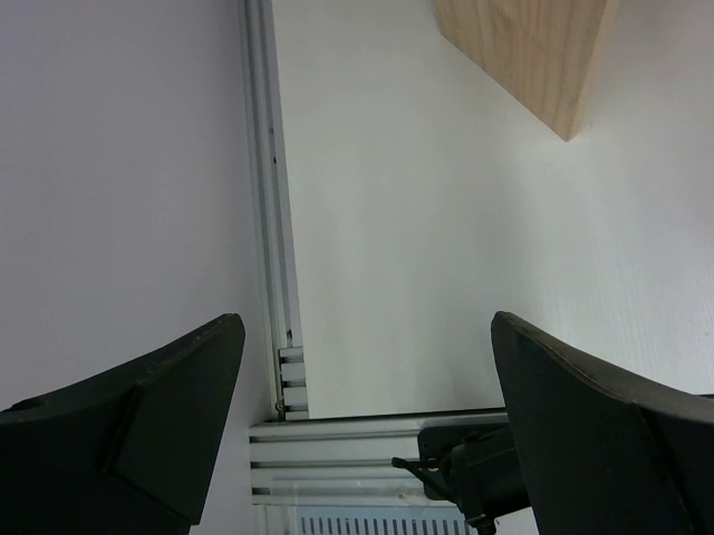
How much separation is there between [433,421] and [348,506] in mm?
137

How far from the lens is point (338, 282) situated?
516 mm

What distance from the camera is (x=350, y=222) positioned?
519 mm

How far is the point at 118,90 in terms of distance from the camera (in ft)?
1.369

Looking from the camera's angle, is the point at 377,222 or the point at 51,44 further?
the point at 377,222

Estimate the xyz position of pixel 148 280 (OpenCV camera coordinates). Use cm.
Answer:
(-20.8, 1.2, 42.1)

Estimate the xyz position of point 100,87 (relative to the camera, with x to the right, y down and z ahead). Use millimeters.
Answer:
(-242, -167, 398)

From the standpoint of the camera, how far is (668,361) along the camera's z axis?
0.396 m

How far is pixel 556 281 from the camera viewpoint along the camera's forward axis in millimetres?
436

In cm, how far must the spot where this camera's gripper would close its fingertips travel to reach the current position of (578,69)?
29.6

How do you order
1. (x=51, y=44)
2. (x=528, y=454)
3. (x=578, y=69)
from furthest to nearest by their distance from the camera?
(x=51, y=44), (x=578, y=69), (x=528, y=454)

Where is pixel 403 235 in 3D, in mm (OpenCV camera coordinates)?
(46, -37, 496)

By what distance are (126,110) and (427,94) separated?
32.2 centimetres

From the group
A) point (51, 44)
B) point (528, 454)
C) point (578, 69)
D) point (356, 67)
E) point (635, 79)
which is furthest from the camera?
point (356, 67)

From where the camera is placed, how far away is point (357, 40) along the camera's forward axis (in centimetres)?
54.4

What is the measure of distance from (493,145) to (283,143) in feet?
0.872

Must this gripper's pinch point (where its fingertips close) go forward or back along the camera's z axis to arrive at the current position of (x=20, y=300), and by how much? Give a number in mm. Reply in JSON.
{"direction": "forward", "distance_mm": 160}

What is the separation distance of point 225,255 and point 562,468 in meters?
0.494

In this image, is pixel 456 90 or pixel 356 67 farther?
pixel 356 67

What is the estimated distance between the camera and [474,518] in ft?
0.965

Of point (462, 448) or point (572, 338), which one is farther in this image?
point (572, 338)

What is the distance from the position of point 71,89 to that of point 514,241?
43.6 cm

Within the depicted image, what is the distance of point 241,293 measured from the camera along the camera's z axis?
553 millimetres

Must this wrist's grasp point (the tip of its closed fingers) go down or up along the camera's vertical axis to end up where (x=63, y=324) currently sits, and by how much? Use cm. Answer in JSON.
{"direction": "down", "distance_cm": 2.5}

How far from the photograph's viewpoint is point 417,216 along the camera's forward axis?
493mm

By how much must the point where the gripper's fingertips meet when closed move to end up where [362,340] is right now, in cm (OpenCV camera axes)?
(-0.2, 6.3, 34.8)

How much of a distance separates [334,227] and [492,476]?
1.047ft
